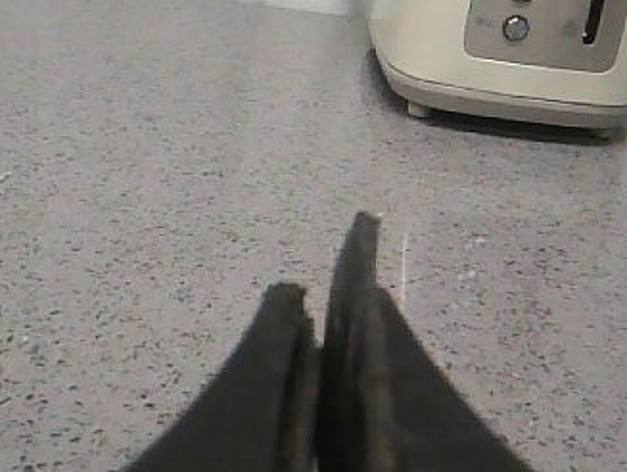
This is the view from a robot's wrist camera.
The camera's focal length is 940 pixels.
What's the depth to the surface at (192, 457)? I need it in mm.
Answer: ~80 mm
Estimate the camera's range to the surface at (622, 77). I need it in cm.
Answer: ~50.2 cm
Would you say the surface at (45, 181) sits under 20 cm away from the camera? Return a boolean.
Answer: false
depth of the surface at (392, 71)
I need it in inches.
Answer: ~20.7 in
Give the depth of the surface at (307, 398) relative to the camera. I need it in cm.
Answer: ~10.8 cm
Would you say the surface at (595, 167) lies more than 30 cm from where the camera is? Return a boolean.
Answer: true
